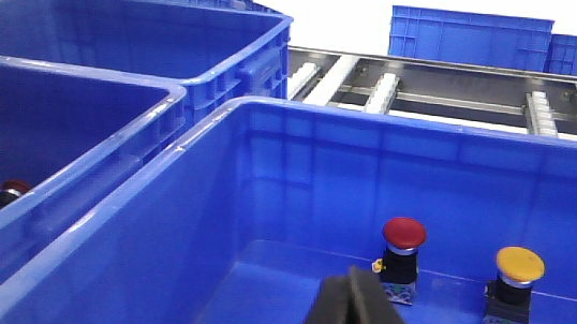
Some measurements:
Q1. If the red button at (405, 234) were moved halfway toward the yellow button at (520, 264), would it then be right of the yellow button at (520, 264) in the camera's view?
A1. no

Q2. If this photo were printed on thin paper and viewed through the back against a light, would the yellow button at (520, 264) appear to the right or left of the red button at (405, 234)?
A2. left

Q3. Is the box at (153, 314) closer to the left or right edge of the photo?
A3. left

